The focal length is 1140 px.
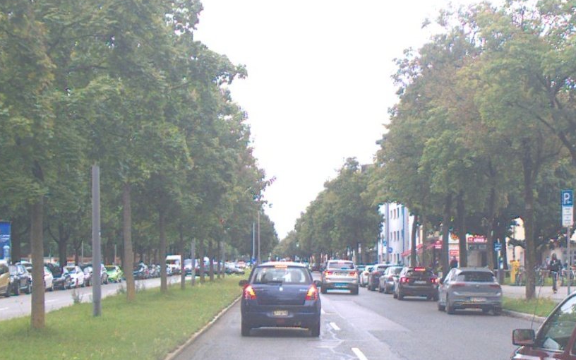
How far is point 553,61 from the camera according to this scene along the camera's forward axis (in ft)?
95.7

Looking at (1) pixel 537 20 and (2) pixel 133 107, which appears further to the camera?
(1) pixel 537 20

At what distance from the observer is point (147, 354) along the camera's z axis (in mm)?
15890

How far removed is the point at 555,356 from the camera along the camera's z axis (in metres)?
8.31

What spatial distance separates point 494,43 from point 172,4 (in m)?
11.8

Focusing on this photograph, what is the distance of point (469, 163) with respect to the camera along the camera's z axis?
42.6m

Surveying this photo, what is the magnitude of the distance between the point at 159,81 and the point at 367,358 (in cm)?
551

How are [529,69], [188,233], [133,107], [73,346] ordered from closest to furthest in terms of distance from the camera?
[73,346] → [133,107] → [529,69] → [188,233]

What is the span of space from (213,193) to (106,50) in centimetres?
2151

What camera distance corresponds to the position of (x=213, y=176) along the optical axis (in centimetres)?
4024

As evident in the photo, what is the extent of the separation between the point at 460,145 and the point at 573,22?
468 inches

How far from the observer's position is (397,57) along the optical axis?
5616 centimetres

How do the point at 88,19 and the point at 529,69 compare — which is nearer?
the point at 88,19

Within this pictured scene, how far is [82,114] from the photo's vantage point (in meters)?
17.6

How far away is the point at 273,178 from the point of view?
6027cm

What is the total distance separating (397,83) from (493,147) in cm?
1710

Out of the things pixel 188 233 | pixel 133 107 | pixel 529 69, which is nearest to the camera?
pixel 133 107

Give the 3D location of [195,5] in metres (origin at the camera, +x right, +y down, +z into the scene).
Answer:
(-1.66, -3.00, 20.89)

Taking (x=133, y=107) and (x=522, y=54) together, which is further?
(x=522, y=54)

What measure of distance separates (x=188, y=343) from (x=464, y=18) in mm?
35445

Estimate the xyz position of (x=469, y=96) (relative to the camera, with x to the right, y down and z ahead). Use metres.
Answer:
(5.71, -2.49, 35.99)

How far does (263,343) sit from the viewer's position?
21.2m

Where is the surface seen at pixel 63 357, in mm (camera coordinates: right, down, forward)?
(-2995, 2260, 15161)
